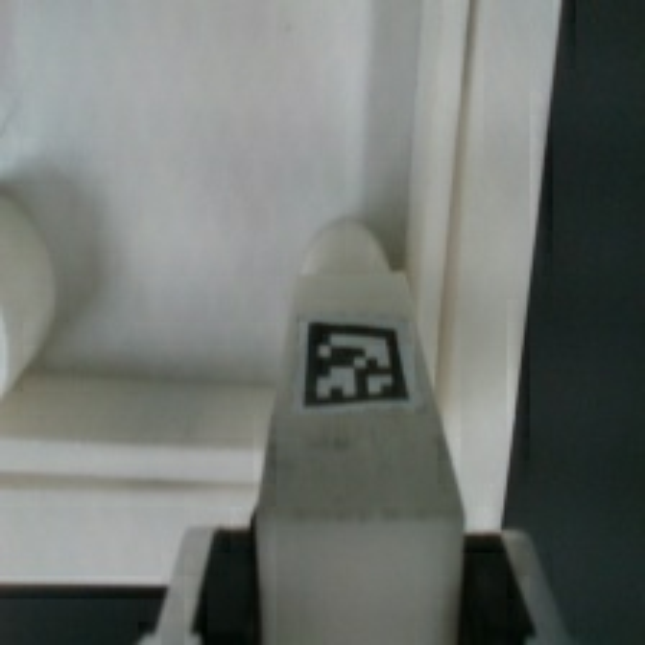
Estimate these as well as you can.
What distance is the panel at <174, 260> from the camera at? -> 5.9 in.
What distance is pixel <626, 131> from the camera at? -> 5.8 in.
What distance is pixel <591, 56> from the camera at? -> 5.6 in.
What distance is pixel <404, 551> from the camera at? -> 2.6 in.
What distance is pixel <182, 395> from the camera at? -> 6.0 in.
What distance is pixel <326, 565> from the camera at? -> 2.6 in.
